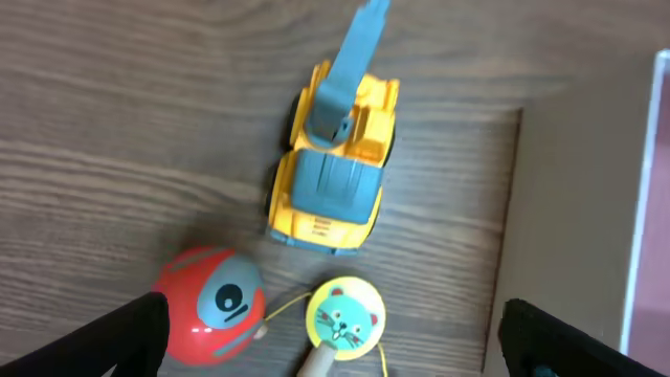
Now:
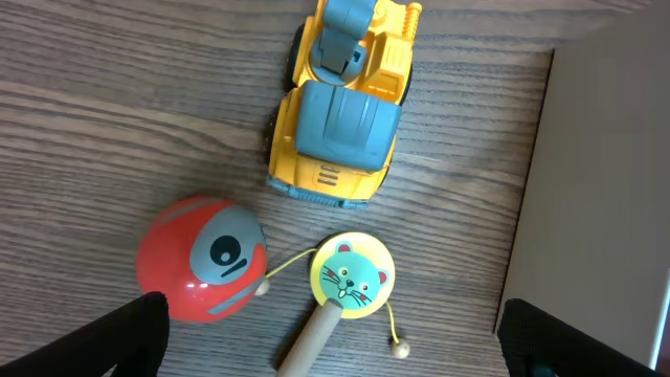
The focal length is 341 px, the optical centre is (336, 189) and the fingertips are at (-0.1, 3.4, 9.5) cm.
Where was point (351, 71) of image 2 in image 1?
[339, 138]
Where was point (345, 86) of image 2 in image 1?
[335, 151]
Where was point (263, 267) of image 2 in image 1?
[262, 311]
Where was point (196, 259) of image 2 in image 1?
[202, 305]
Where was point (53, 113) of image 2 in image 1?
[76, 171]
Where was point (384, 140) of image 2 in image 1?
[369, 198]
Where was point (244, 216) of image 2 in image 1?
[245, 264]
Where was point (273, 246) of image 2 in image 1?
[272, 291]
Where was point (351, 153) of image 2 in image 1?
[340, 209]
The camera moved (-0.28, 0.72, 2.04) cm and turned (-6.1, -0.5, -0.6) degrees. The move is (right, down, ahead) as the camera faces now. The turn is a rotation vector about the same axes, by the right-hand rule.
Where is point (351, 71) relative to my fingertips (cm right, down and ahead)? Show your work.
Same point in image 1: (339, 138)
Lens distortion: small
Corrected for the turn = (339, 138) rotated by (6.1, 0.5, 0.6) degrees = (343, 100)
Disparity in y = 100 - 71 = 29 px
Pixels from centre = 100 - 189 = -89 px
Depth = (focal length * move down - pixels from centre * move ahead) / disparity = (341 * 0.72 - (-89) * 2.04) / 29 = (245.52 - (-181.56)) / 29 = 427.08 / 29 = 14.7 cm
Right of the camera = (x - centre x) * depth / focal length = (351 - 336) * 14.7 / 341 = 0.6 cm
Down from the camera = (y - centre y) * depth / focal length = (71 - 189) * 14.7 / 341 = -5.1 cm
Offset = (right, down, depth) - fingertips = (0.6, -5.1, 14.7) - (-0.1, 3.4, 9.5) = (0.7, -8.5, 5.2) cm
Is that point where the fingertips would close? no
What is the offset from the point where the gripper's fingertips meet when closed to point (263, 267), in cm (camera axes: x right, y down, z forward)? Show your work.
Same point in image 1: (262, 311)
Lens distortion: small
Corrected for the turn = (262, 311) rotated by (6.1, 0.5, 0.6) degrees = (266, 270)
Disparity in x = 266 - 263 = 3 px, too small to triangulate
Depth ≈ 16.3 cm
Right of the camera = (x - centre x) * depth / focal length = (263 - 336) * 16.3 / 341 = -3.5 cm
Down from the camera = (y - centre y) * depth / focal length = (267 - 189) * 16.3 / 341 = 3.7 cm
Offset = (right, down, depth) - fingertips = (-3.5, 3.7, 16.3) - (-0.1, 3.4, 9.5) = (-3.4, 0.3, 6.8) cm
Is that point where the fingertips would close? no
